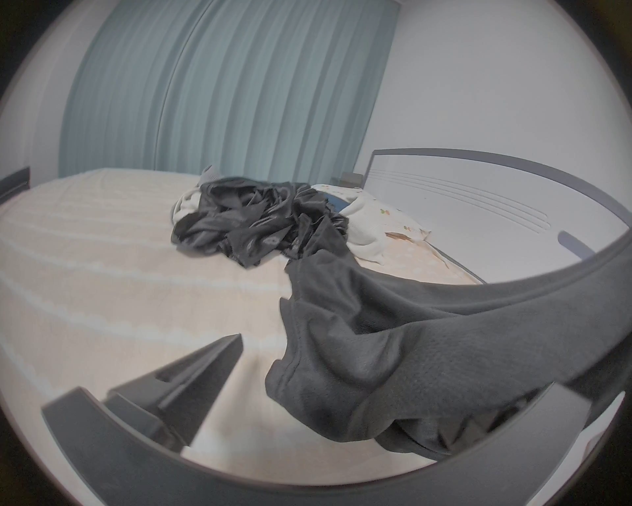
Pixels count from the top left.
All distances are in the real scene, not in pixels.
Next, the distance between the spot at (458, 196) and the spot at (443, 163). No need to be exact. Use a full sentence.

A string stretched from the spot at (458, 196) to the spot at (443, 163) would measure 0.18 metres.

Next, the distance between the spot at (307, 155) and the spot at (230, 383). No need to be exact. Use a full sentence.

A string stretched from the spot at (307, 155) to the spot at (230, 383) would measure 1.55 metres.

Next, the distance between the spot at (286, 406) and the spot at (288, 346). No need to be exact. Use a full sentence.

A string stretched from the spot at (286, 406) to the spot at (288, 346) would measure 0.05 metres.

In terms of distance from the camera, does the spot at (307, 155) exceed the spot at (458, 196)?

Yes.

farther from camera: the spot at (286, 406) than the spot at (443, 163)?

No.

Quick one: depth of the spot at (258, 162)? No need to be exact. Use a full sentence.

The camera sees the spot at (258, 162) at a depth of 1.24 metres.

